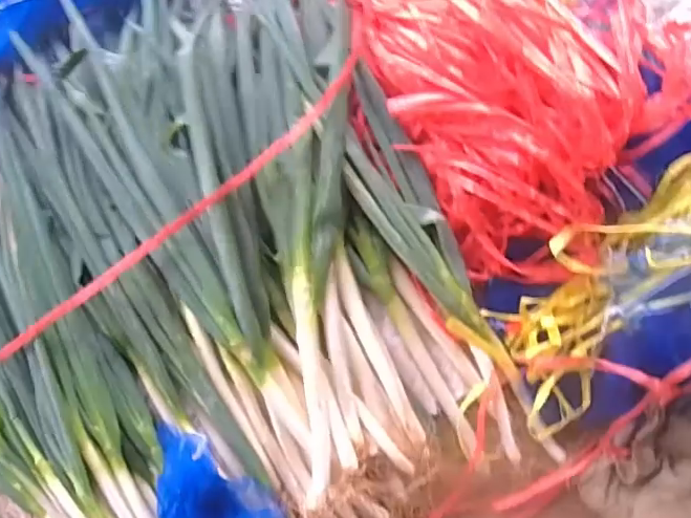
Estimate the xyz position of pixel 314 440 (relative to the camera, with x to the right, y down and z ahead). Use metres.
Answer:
(-0.044, 0.236, 0.831)

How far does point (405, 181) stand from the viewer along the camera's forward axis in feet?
2.922

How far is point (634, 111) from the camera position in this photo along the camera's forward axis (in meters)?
0.754

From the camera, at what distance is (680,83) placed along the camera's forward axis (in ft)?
2.564

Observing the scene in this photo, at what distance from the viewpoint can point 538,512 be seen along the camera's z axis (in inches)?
34.77

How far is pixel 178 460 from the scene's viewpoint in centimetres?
82.0

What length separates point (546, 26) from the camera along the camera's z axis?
801 mm

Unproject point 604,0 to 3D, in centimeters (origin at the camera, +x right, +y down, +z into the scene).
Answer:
(35.3, -40.4, 85.8)

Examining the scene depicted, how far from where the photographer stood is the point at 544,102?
32.13 inches

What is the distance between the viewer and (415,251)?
830 mm

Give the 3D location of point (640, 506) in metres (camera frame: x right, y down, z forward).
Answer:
(0.432, 0.359, 0.828)

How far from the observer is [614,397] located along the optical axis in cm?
86.6
